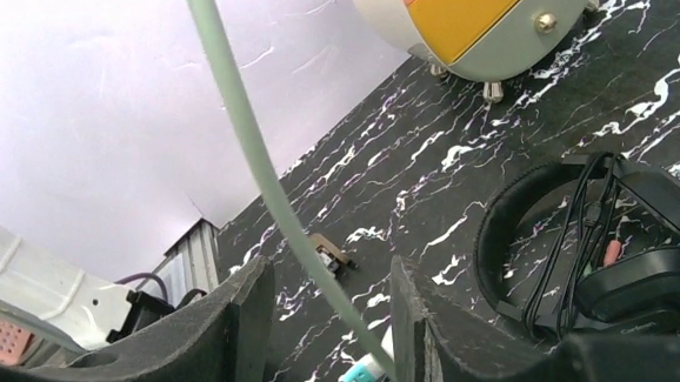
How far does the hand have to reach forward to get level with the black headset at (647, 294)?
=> 7.6 centimeters.
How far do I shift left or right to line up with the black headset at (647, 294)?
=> Right by 19.1 centimeters.
